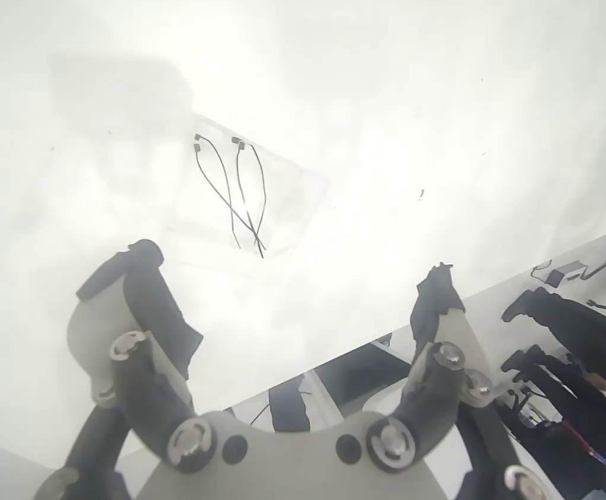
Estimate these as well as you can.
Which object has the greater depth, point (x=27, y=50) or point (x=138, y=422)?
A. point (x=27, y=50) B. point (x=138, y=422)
A
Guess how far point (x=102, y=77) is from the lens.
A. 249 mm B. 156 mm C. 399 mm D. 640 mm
B
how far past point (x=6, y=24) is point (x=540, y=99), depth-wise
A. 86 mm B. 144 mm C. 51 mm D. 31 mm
B
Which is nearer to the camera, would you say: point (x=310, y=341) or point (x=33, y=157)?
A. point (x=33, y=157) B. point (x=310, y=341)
A
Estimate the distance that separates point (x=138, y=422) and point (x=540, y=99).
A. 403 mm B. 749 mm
A
